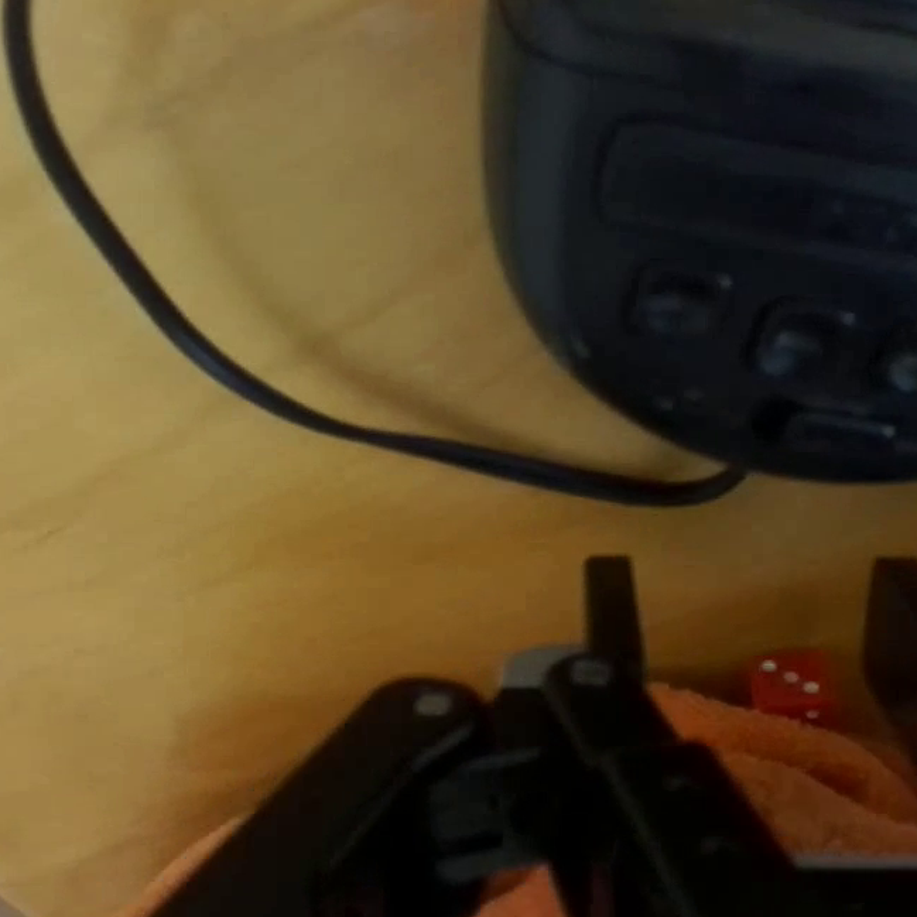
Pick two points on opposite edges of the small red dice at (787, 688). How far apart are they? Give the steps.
Physical span: about 1.7 cm
Edge pixels: (749, 688), (835, 688)
Span in the image = 835 - 749 = 86 px
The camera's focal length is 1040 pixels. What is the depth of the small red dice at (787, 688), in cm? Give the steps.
Distance = focal length * physical span / span in the image = 1040 * 1.7 / 86 = 20.6 cm
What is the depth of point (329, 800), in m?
0.102
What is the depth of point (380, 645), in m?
0.208
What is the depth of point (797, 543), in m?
0.192
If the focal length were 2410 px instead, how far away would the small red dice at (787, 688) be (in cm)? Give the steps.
Distance = focal length * physical span / span in the image = 2410 * 1.7 / 86 = 47.6 cm
